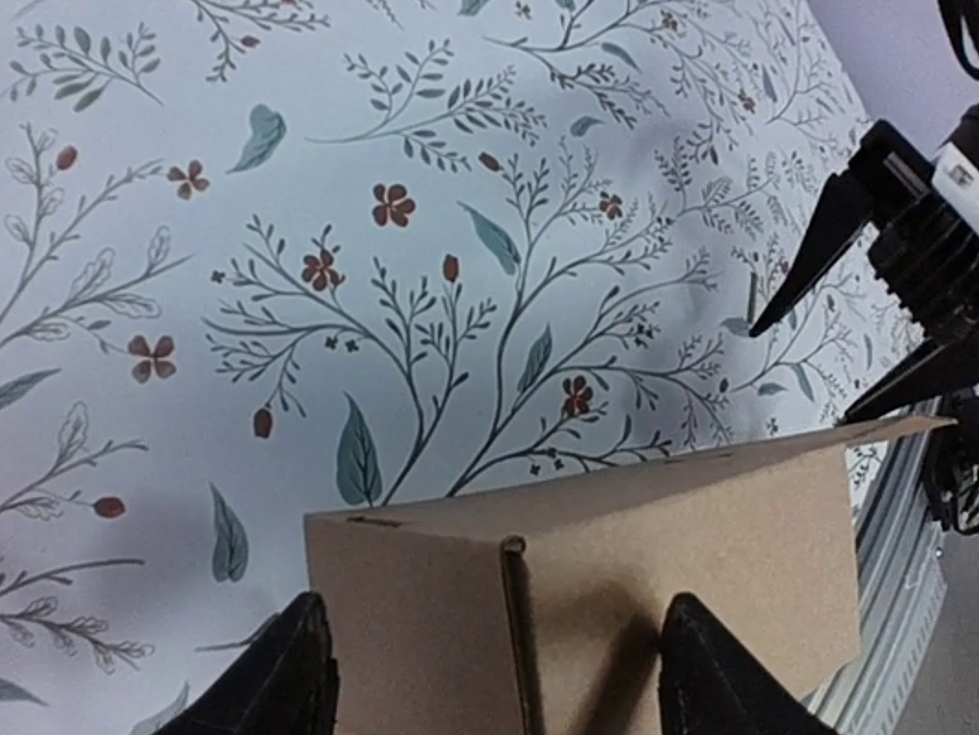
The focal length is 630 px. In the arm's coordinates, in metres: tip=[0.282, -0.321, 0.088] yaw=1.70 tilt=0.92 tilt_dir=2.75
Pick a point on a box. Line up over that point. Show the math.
Box: pixel (494, 618)
Where the gripper would land: (497, 630)
Offset right in the picture ~ -0.007 m
Offset up in the picture ~ 0.004 m
Picture right, in the arm's axes = (cos(yaw), sin(yaw)) = (cos(1.70), sin(1.70)) = (-0.129, 0.992)
Picture up, in the arm's axes = (-sin(yaw), cos(yaw)) = (-0.992, -0.129)
Move = offset right * picture right + offset up * picture up = -0.007 * (-0.129, 0.992) + 0.004 * (-0.992, -0.129) = (-0.003, -0.007) m
Target = tip + move = (0.282, -0.321) + (-0.003, -0.007) = (0.279, -0.328) m
Distance to move = sqrt((-0.003)**2 + (-0.007)**2) = 0.008 m
Lined up to begin with (within 0.02 m)? 0.008 < 0.02, so yes
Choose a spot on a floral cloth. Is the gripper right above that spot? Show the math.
Floral cloth: pixel (335, 190)
Where the gripper would land: (497, 630)
Offset right in the picture ~ -0.006 m
Offset up in the picture ~ 0.119 m
Picture right, in the arm's axes = (cos(yaw), sin(yaw)) = (cos(1.70), sin(1.70)) = (-0.129, 0.992)
Picture up, in the arm's axes = (-sin(yaw), cos(yaw)) = (-0.992, -0.129)
Move = offset right * picture right + offset up * picture up = -0.006 * (-0.129, 0.992) + 0.119 * (-0.992, -0.129) = (-0.117, -0.021) m
Target = tip + move = (0.282, -0.321) + (-0.117, -0.021) = (0.165, -0.342) m
Distance to move = sqrt((-0.117)**2 + (-0.021)**2) = 0.119 m
Lined up (within 0.02 m)? 0.119 >= 0.02, so no
